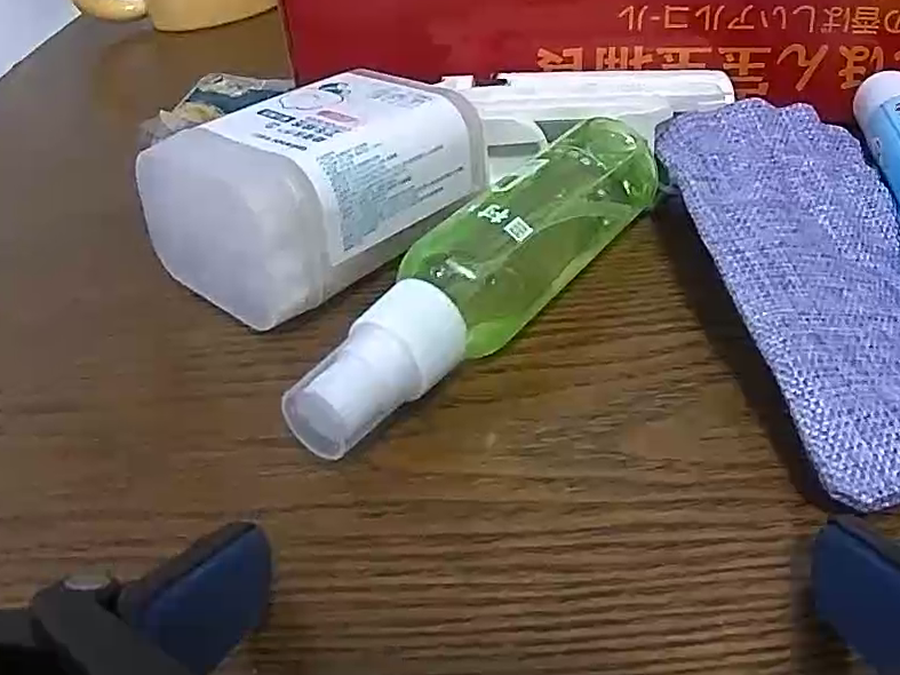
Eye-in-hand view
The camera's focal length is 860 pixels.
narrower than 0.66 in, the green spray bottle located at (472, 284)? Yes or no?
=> no
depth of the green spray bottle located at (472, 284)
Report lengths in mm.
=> 191
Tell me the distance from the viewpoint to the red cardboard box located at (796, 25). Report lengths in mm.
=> 286
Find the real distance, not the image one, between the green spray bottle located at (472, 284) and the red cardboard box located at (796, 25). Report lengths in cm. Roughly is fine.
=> 17
